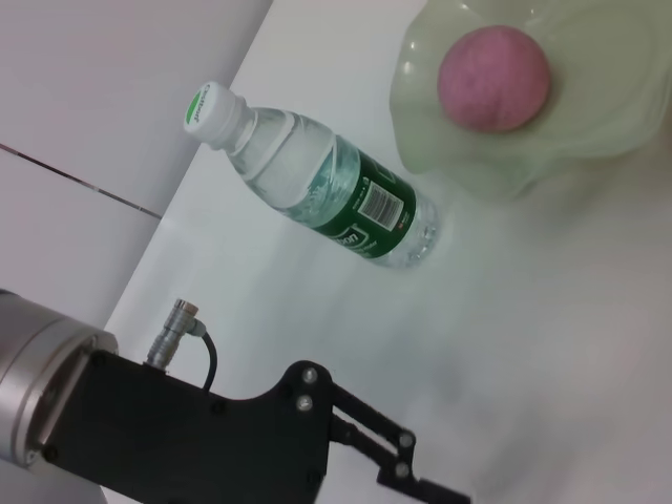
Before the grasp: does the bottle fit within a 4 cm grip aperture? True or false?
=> False.
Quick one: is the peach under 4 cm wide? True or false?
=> False.
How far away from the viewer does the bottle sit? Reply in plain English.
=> The depth of the bottle is 36.8 cm.
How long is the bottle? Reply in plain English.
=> The physical length of the bottle comes to roughly 18.0 cm.
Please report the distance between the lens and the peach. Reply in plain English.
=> The peach is at a depth of 37.5 cm.
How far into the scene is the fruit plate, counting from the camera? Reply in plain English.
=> In camera coordinates, the fruit plate has a depth of 38.9 cm.
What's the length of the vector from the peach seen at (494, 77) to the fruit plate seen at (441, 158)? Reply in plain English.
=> As the crow flies, the peach to the fruit plate is 5.5 cm.
